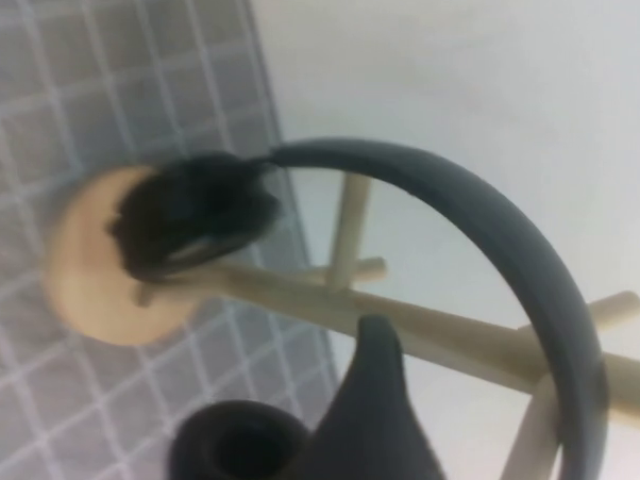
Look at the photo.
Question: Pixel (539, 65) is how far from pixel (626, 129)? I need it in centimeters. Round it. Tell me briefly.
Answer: roughly 6 centimetres

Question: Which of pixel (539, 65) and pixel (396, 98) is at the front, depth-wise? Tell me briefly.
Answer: Going with pixel (539, 65).

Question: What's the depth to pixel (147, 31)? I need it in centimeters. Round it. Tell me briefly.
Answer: About 39 centimetres from the camera.

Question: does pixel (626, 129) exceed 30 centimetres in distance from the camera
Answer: yes

